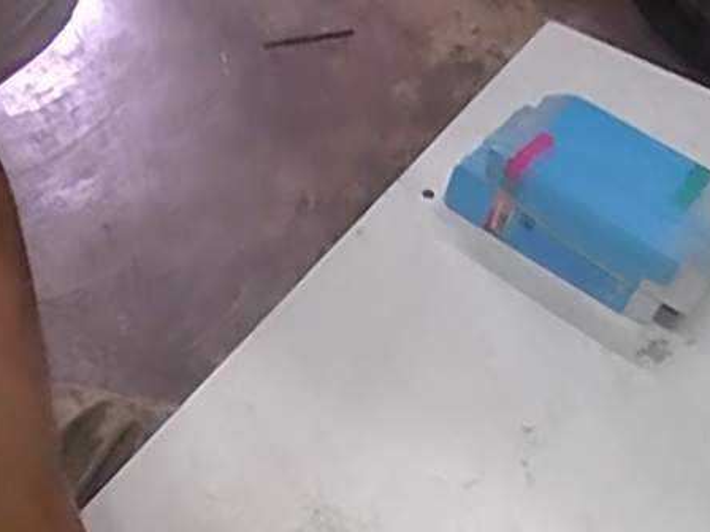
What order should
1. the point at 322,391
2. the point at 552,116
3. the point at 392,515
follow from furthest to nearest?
1. the point at 552,116
2. the point at 322,391
3. the point at 392,515

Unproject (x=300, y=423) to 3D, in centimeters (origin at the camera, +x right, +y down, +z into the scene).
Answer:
(-2.8, 8.2, 46.4)

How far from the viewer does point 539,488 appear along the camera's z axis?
0.454 meters

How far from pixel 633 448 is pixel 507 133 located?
203 millimetres

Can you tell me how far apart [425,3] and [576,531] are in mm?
1566

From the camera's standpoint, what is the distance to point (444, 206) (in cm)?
57.7

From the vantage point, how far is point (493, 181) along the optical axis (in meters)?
0.546

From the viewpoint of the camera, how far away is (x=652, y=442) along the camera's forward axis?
18.71 inches

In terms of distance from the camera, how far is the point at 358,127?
63.71 inches

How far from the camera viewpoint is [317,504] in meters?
0.435

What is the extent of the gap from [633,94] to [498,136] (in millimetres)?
196

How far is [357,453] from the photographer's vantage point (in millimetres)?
457

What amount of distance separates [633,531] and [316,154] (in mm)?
1193

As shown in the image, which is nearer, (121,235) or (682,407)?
(682,407)

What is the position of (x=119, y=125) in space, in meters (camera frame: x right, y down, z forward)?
(-0.417, -0.249, 1.584)

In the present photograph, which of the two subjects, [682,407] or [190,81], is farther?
[190,81]

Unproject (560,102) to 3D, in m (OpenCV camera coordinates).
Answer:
(0.128, -0.103, 0.557)

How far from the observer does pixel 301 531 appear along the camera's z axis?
1.393 ft

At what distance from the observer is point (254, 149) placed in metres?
1.583

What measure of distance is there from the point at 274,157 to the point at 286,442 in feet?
3.786

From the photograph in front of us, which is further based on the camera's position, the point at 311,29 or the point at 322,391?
the point at 311,29

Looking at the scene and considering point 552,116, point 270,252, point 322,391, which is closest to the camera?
point 322,391

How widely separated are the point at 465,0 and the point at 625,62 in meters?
1.213
